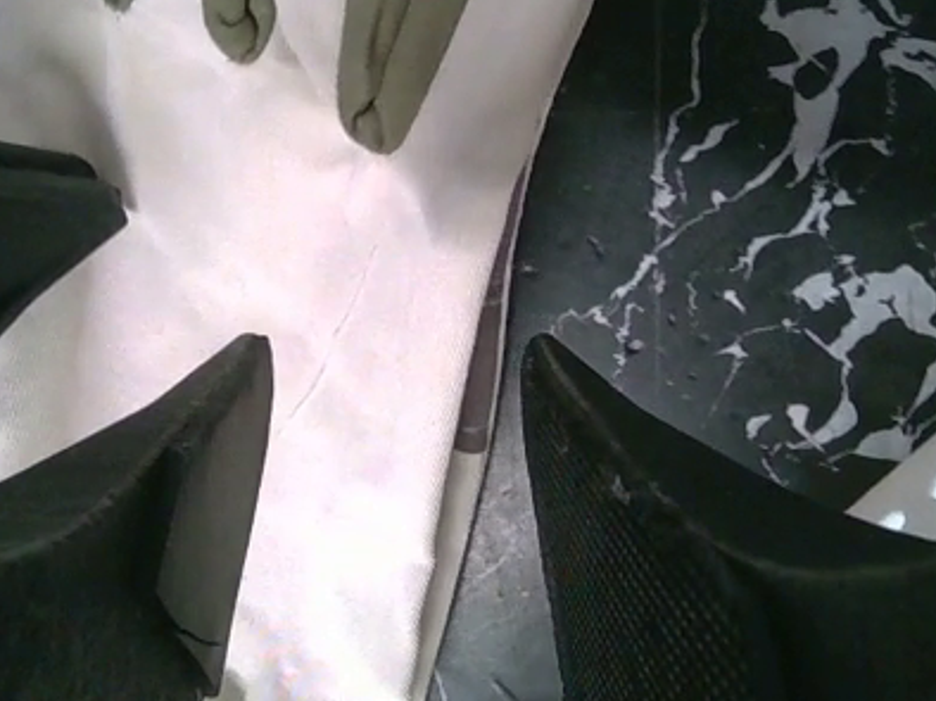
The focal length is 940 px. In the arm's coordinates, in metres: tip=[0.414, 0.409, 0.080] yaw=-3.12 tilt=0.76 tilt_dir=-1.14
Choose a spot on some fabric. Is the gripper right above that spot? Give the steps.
Fabric: pixel (319, 186)
Where the gripper would land: (471, 295)
Offset right in the picture: about -0.035 m
Offset up in the picture: about 0.020 m
Picture right, in the arm's axes = (cos(yaw), sin(yaw)) = (cos(-3.12), sin(-3.12)) = (-1.000, -0.022)
Picture up, in the arm's axes = (-sin(yaw), cos(yaw)) = (0.022, -1.000)
Move = offset right * picture right + offset up * picture up = -0.035 * (-1.000, -0.022) + 0.020 * (0.022, -1.000) = (0.035, -0.019) m
Goal = tip + move = (0.414, 0.409) + (0.035, -0.019) = (0.449, 0.390) m
Distance to move = sqrt(0.035^2 + (-0.019)^2) = 0.040 m
Lined up (within 0.02 m)? 0.040 >= 0.02, so no
